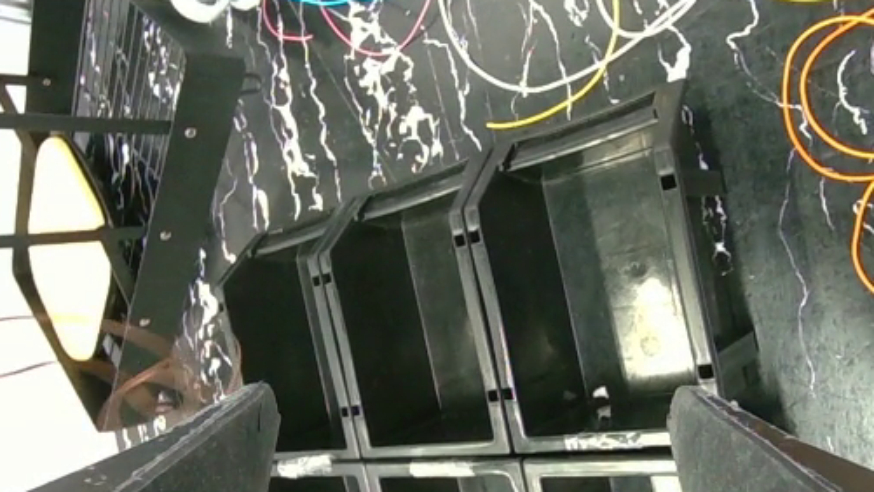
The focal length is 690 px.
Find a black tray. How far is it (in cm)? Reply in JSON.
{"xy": [609, 304], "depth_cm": 42.0}
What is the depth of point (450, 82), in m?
0.467
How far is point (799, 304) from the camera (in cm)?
36.1
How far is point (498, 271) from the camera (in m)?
0.383
